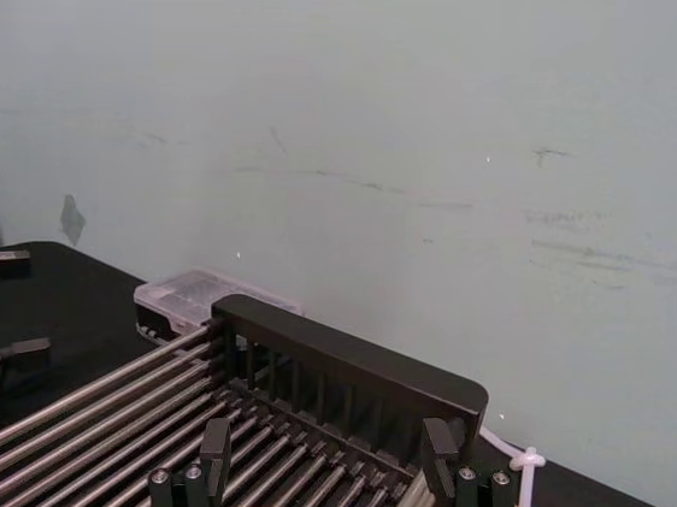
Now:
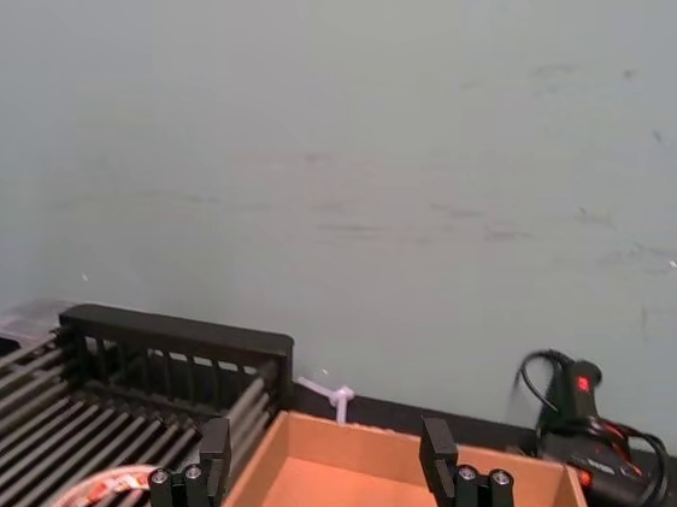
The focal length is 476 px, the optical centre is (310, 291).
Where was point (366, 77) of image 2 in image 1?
[660, 44]
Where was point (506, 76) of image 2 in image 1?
out of view
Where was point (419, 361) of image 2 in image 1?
[644, 439]
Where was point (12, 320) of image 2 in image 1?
[165, 294]
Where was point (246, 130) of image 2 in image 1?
[457, 110]
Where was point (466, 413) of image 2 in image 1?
out of view
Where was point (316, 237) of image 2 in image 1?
[526, 256]
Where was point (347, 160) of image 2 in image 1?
[597, 162]
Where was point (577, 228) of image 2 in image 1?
out of view
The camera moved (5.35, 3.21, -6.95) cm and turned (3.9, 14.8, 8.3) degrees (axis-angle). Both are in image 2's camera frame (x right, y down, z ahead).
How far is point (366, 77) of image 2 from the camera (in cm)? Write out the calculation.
Same point in image 1: (660, 44)
Lens distortion: small
With the camera's turn undone = (660, 44) rotated by (-3.9, -14.8, -8.3) degrees = (461, 79)
Shift in x = 461 - 366 = 95 px
Pixels from centre = 461 - 310 = 151 px
Depth = (focal length × move right - pixels from centre × move ahead) / shift = (476 × 5.35 - 151 × (-6.95)) / 95 = (2546.6 - (-1049.45)) / 95 = 3596.05 / 95 = 37.9 cm
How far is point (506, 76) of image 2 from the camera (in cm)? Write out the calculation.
Same point in image 1: out of view, so can't triangulate
Depth ≈ 34.0 cm
